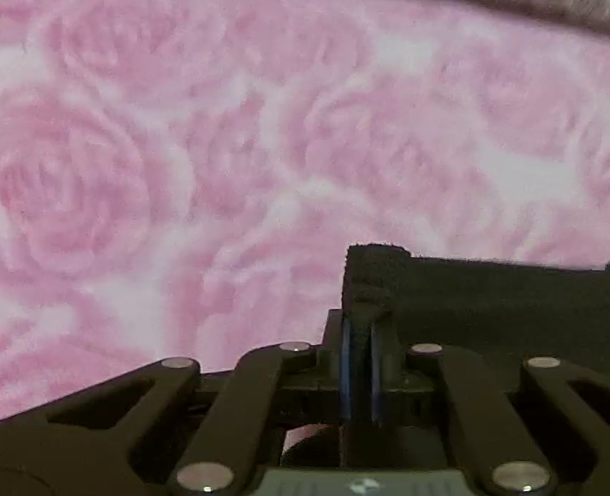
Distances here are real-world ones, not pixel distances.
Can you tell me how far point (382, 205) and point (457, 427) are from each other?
0.667 ft

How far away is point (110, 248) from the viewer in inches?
9.15

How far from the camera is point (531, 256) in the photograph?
27.0 centimetres

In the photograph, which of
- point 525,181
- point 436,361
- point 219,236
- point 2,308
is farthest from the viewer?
point 525,181

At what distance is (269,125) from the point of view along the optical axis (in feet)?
0.947

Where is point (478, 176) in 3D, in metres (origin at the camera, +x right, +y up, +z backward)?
(0.099, 0.040, -0.295)

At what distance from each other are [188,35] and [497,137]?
8.15 inches

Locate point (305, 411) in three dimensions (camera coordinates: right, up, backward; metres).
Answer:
(0.000, -0.031, -0.100)

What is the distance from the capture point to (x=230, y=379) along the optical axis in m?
0.094

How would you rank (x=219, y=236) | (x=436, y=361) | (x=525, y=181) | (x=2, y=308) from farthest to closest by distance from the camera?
(x=525, y=181) → (x=219, y=236) → (x=2, y=308) → (x=436, y=361)

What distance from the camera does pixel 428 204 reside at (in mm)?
277

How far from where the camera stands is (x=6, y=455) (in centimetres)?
6.5

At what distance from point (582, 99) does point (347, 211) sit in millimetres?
227

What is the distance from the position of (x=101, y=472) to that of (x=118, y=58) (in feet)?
0.945

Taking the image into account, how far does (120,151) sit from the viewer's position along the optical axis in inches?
10.32

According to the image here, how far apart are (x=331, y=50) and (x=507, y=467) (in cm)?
31.3

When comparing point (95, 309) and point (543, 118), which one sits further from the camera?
point (543, 118)

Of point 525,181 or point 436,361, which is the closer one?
point 436,361

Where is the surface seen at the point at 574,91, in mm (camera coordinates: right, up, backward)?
(203, 117, -360)

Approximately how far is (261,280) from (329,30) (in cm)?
19.8

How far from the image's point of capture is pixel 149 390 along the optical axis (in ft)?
0.288

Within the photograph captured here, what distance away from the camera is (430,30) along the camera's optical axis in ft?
1.201

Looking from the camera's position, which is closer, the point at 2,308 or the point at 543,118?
the point at 2,308
